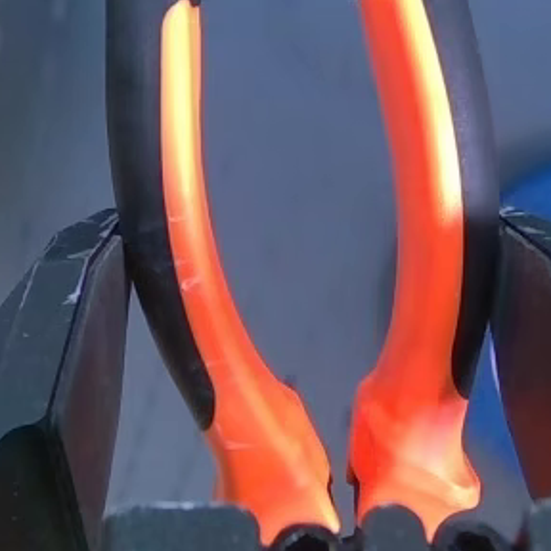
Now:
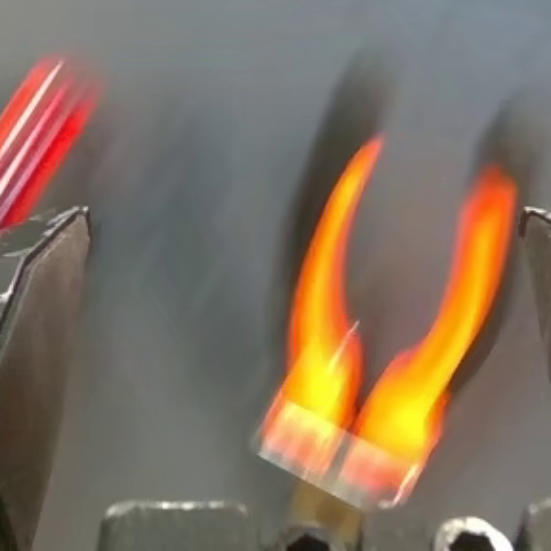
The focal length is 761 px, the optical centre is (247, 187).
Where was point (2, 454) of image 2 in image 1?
on the gripper
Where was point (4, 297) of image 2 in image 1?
on the gripper
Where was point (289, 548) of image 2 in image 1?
on the gripper
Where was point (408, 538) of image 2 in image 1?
on the gripper
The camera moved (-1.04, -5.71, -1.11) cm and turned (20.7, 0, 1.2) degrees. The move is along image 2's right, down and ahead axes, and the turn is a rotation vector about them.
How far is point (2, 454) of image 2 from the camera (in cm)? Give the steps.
In image 1: it moves with the camera, so can't triangulate
Depth by eye ≈ 8.5 cm
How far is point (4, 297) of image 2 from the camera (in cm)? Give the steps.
In image 1: it moves with the camera, so can't triangulate
Depth by eye ≈ 9.6 cm
